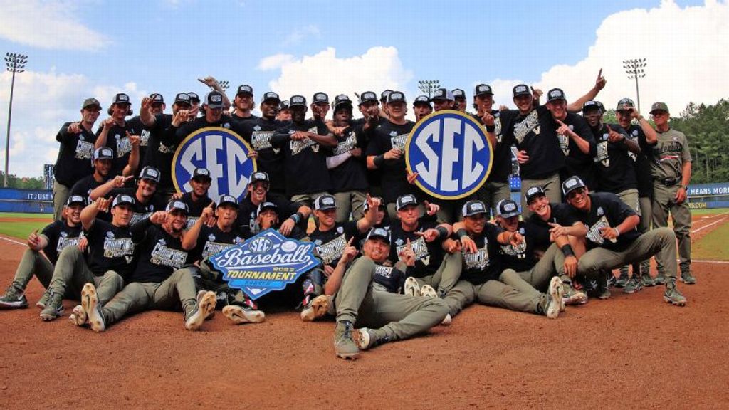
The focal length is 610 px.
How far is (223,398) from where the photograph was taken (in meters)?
4.64

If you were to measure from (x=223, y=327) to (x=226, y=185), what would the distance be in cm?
285

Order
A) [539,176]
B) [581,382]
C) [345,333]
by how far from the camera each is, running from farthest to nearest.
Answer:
[539,176] → [345,333] → [581,382]

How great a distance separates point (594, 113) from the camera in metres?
9.24

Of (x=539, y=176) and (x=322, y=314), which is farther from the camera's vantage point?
(x=539, y=176)

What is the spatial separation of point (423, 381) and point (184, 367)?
2155 mm

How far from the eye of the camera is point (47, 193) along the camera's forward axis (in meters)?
47.4

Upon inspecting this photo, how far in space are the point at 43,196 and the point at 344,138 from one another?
4479 centimetres

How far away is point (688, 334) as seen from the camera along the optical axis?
6.36 m

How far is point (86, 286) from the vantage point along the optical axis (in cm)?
658

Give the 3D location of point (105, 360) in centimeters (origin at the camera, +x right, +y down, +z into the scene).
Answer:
(-242, 145, 565)

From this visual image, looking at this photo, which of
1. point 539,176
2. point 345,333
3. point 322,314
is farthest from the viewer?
point 539,176

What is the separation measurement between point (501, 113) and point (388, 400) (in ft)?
18.8

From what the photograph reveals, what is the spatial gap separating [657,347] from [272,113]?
6.28 m

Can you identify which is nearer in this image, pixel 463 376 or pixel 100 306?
pixel 463 376

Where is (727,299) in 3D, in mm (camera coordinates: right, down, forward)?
(4981, 1295, 8312)

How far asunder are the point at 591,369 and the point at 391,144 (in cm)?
463

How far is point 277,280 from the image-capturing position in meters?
7.45

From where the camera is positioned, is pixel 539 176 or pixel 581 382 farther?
pixel 539 176

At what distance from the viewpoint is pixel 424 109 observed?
9086mm

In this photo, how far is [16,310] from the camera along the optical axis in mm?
7789

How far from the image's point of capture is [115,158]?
31.0ft

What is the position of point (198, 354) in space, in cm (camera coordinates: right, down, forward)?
(-161, 145, 589)
